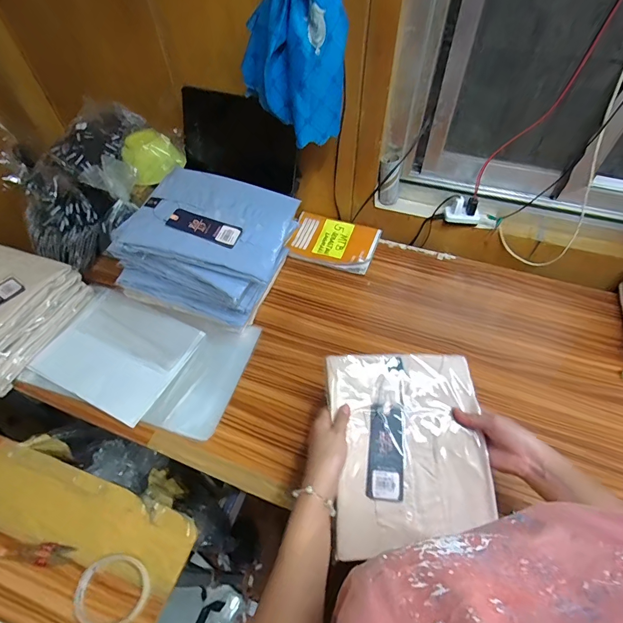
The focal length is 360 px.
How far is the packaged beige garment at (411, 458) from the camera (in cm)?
50.1
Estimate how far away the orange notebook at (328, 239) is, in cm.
85.5
